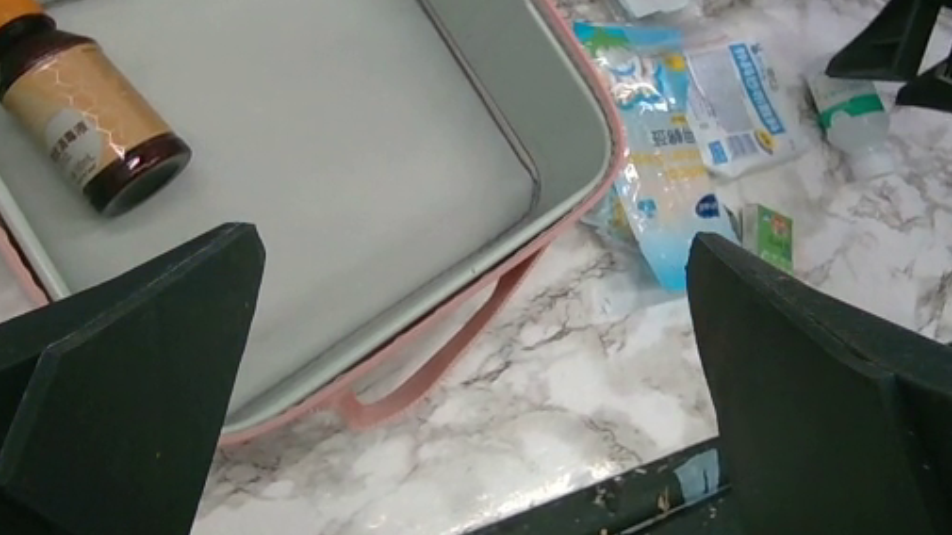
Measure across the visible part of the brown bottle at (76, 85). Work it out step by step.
Actual size: about 4.0 cm
Endpoints: (27, 129), (106, 59)
Size in the image = sqrt((106 - 27)^2 + (129 - 59)^2) = 106 px
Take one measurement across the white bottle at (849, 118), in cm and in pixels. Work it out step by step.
Actual size: about 4.5 cm
Endpoints: (824, 131), (881, 103)
Size in the image = sqrt((881 - 824)^2 + (131 - 103)^2) = 64 px
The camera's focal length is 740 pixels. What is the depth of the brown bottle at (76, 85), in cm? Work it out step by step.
Distance from the camera = focal length * actual size / size in the image = 740 * 4.0 / 106 = 27.9 cm
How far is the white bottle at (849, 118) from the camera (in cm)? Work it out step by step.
Distance from the camera = focal length * actual size / size in the image = 740 * 4.5 / 64 = 52.0 cm
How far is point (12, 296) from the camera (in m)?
0.30
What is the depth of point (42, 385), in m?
0.08
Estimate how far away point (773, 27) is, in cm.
60.3
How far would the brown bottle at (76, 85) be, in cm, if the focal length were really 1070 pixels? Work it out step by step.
Distance from the camera = focal length * actual size / size in the image = 1070 * 4.0 / 106 = 40.4 cm
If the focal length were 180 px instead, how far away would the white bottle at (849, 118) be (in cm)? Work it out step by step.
Distance from the camera = focal length * actual size / size in the image = 180 * 4.5 / 64 = 12.7 cm
